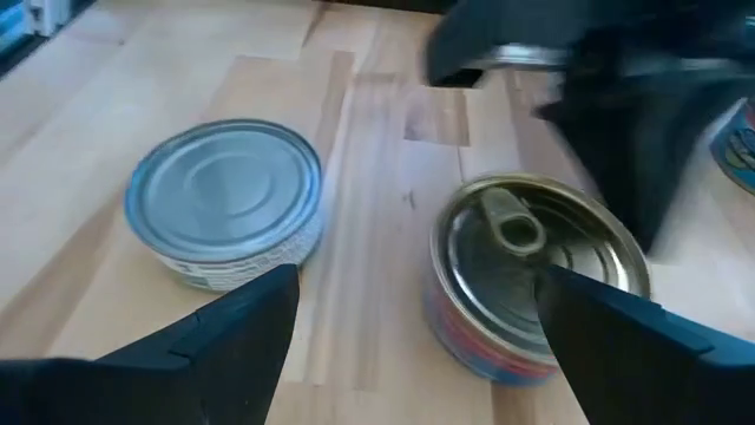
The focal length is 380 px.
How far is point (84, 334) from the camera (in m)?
0.159
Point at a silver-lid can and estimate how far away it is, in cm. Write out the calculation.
Location: (224, 202)
Edges: (137, 236), (320, 168)
Span in pixels = sqrt((320 - 137)**2 + (236 - 168)**2) = 195 px
Actual span ~ 8.1 cm
Distance = focal length * actual span / span in pixels = 380 * 8.1 / 195 = 15.8 cm
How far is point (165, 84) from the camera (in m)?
0.264
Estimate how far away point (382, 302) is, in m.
0.178
